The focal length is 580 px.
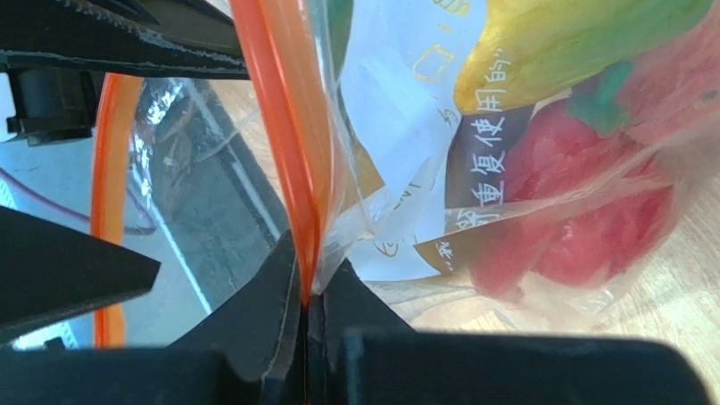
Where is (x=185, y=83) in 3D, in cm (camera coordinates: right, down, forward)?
(-16.2, -11.0, 51.5)

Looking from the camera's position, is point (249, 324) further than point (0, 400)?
Yes

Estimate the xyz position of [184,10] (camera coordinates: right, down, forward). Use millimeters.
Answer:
(-43, -47, 134)

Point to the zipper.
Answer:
(272, 57)

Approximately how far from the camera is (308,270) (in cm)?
11.1

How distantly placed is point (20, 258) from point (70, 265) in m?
0.01

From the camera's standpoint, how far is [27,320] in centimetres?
15.5

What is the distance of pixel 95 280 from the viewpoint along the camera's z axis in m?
0.18

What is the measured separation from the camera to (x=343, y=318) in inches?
3.56

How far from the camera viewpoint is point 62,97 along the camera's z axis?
44.7 centimetres

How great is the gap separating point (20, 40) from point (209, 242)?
17.99 inches

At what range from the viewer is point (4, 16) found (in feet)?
0.30

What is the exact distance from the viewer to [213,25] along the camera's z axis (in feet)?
0.45

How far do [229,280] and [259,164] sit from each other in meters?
0.12

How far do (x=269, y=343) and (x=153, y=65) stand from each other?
72 millimetres

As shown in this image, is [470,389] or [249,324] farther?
[249,324]

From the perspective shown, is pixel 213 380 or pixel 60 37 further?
pixel 60 37

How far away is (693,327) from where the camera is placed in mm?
304
